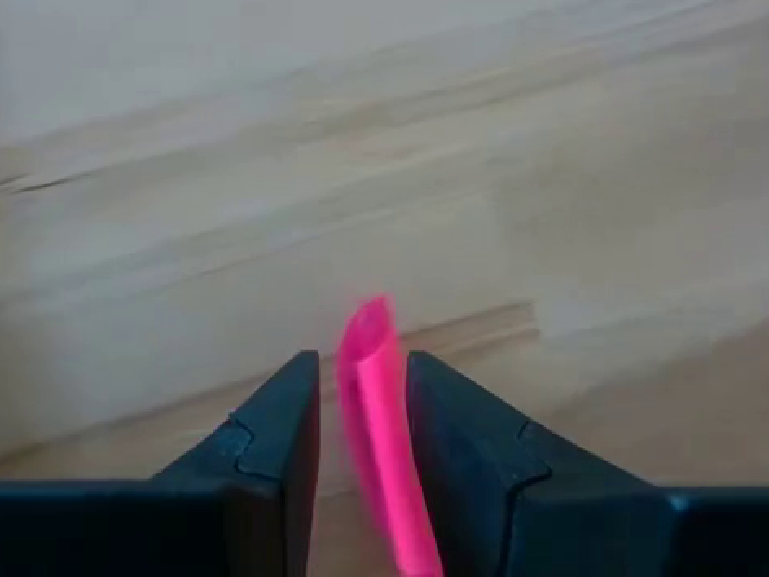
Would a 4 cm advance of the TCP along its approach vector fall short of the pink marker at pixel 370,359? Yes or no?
No
